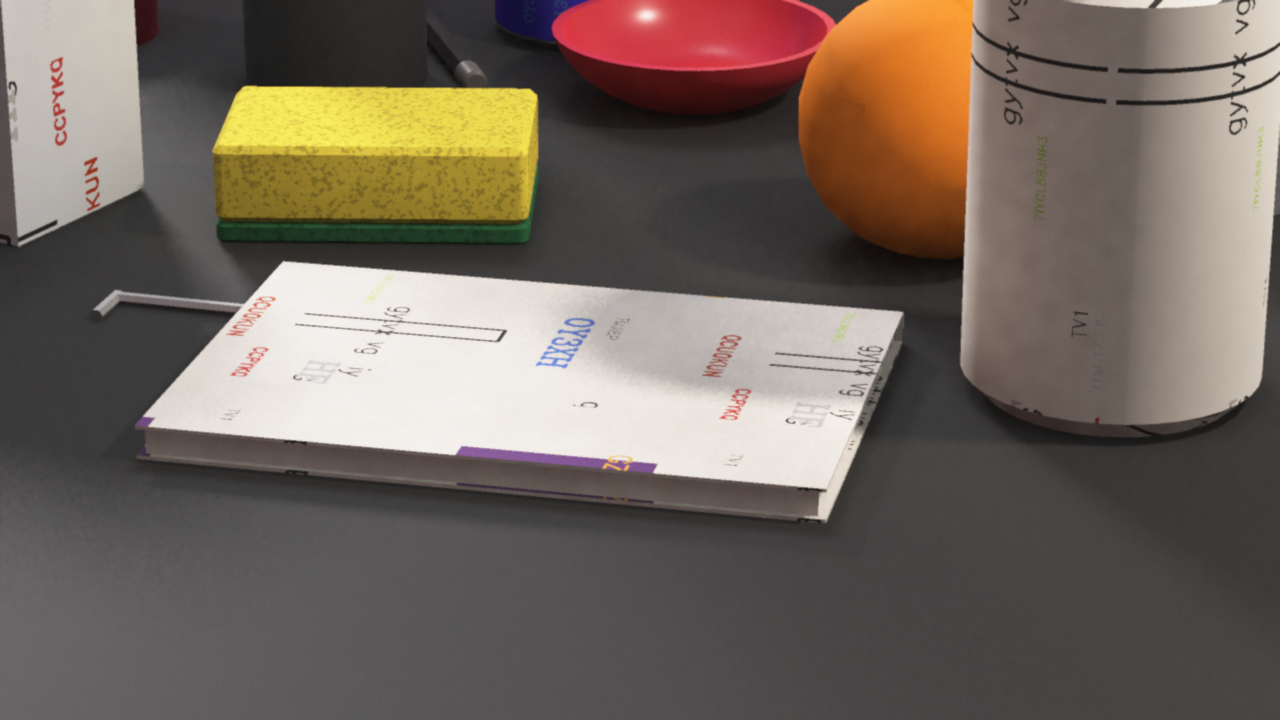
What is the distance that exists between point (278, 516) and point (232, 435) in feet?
0.108

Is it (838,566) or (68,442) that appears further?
(68,442)

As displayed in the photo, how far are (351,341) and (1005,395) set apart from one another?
0.172 meters

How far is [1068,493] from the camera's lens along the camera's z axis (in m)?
0.871

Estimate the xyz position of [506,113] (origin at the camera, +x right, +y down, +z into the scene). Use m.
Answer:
(-0.039, -0.072, 1.051)

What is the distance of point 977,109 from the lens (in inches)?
35.25

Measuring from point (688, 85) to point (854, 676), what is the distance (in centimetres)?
37.0

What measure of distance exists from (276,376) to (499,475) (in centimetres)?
7.8

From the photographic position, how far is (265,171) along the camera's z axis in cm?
102.5

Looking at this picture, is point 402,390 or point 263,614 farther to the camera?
point 402,390

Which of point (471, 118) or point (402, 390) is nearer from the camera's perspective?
point (402, 390)

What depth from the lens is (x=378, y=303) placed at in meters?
0.964

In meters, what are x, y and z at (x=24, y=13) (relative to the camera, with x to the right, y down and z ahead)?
(-0.174, -0.098, 1.011)

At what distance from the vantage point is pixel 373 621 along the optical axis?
806 millimetres

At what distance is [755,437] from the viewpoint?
0.880 metres

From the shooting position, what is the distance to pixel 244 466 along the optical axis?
34.81 inches

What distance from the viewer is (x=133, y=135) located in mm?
1067
